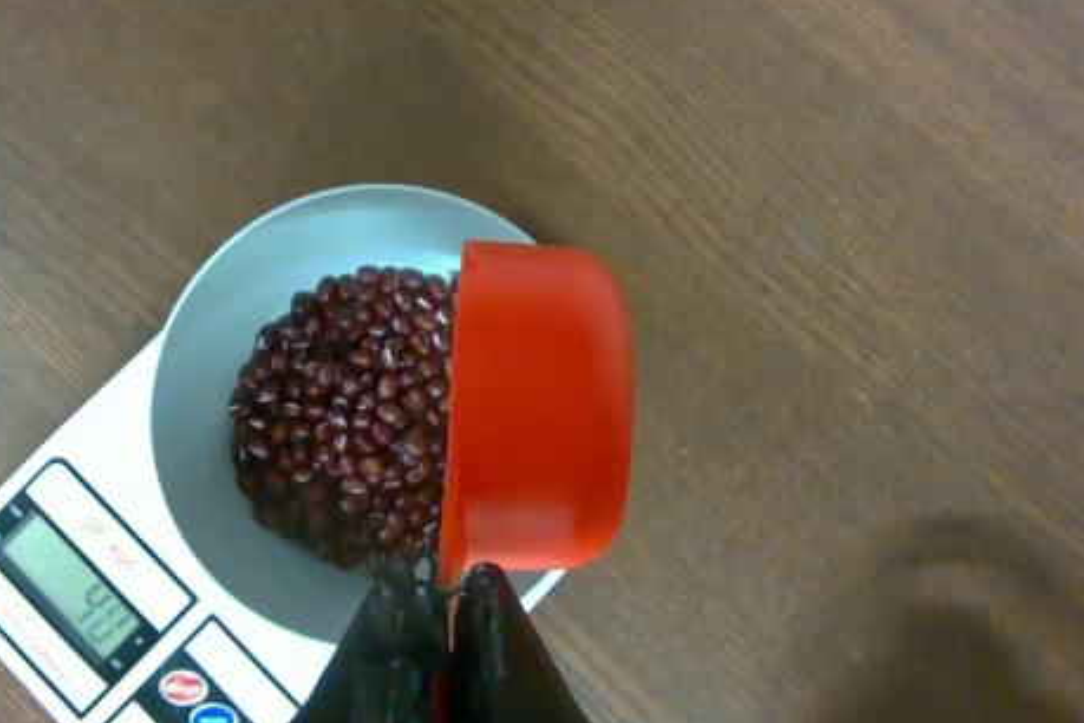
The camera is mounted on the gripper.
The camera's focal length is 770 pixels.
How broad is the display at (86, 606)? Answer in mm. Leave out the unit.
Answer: 20
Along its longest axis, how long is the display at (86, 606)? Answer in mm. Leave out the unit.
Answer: 51
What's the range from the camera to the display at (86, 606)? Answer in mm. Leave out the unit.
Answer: 249
